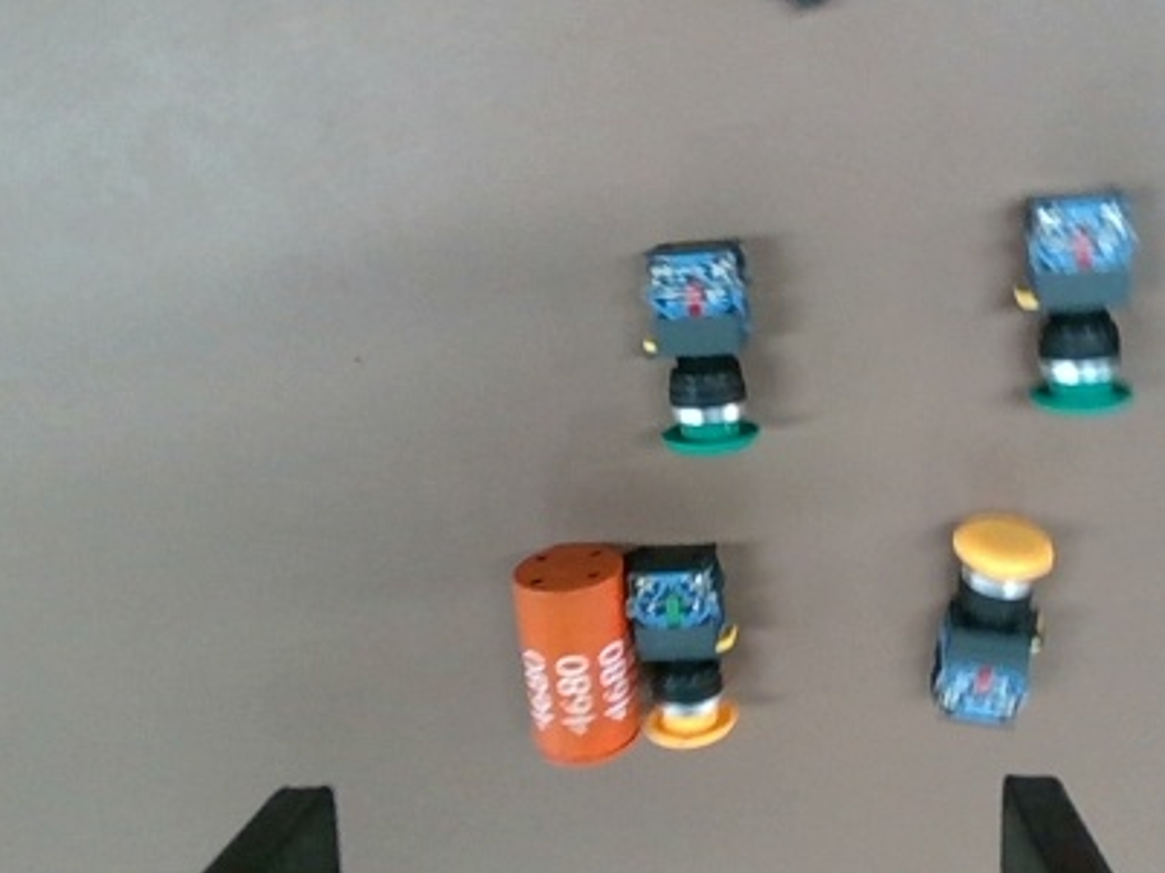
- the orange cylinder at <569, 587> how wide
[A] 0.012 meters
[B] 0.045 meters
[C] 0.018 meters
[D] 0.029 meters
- B
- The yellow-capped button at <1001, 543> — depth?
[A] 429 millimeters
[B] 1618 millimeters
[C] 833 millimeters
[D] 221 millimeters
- A
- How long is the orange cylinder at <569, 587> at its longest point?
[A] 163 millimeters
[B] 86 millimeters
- B
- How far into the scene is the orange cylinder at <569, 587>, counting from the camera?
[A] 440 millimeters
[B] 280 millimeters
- A
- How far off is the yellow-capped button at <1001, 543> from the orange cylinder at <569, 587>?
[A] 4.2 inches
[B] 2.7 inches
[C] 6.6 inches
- C
